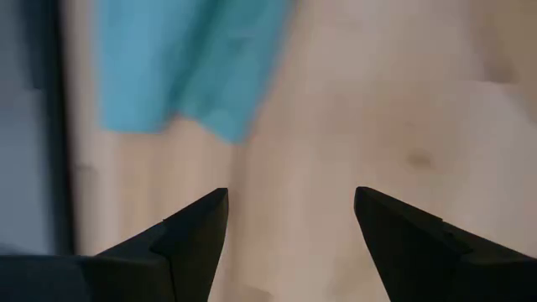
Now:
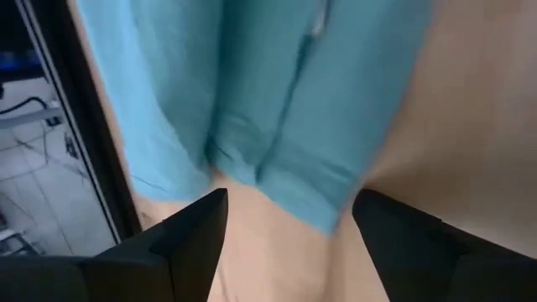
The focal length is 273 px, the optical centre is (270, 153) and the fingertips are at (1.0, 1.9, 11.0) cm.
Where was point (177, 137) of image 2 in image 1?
[162, 87]
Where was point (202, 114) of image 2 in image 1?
[178, 74]
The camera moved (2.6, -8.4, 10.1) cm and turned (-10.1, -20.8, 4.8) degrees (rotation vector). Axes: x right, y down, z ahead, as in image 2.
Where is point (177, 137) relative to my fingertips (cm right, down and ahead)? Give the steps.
Same point in image 1: (162, 87)
Lens distortion: small
Without the rotation = (162, 87) rotated by (10.1, 20.8, -4.8) degrees = (257, 45)
Parallax in y = 45 − 137 = -92 px
Pixels from centre = 45 − 153 = -108 px
Depth = (focal length × move down − pixels from centre × move ahead) / parallax = (273 × (-8.4) − (-108) × 10.1) / (-92) = (-2293.2 − (-1090.8)) / (-92) = -1202.4 / (-92) = 13.1 cm
Right of the camera = (x − centre x) × depth / focal length = (177 − 270) × 13.1 / 273 = -4.5 cm
Down from the camera = (y − centre y) × depth / focal length = (137 − 153) × 13.1 / 273 = -0.8 cm
Offset = (right, down, depth) − fingertips = (-4.5, -0.8, 13.1) − (1.0, 1.9, 11.0) = (-5.5, -2.7, 2.1) cm
Between the fingers? no
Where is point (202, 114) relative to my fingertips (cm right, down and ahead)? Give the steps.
Same point in image 1: (178, 74)
Lens distortion: small
Without the rotation = (178, 74) rotated by (10.1, 20.8, -4.8) degrees = (270, 29)
Parallax in y = 29 − 114 = -85 px
Pixels from centre = 29 − 153 = -124 px
Depth = (focal length × move down − pixels from centre × move ahead) / parallax = (273 × (-8.4) − (-124) × 10.1) / (-85) = (-2293.2 − (-1252.4)) / (-85) = -1040.8 / (-85) = 12.2 cm
Right of the camera = (x − centre x) × depth / focal length = (202 − 270) × 12.2 / 273 = -3.0 cm
Down from the camera = (y − centre y) × depth / focal length = (114 − 153) × 12.2 / 273 = -1.7 cm
Offset = (right, down, depth) − fingertips = (-3.0, -1.7, 12.2) − (1.0, 1.9, 11.0) = (-4.0, -3.6, 1.2) cm
Between the fingers? no
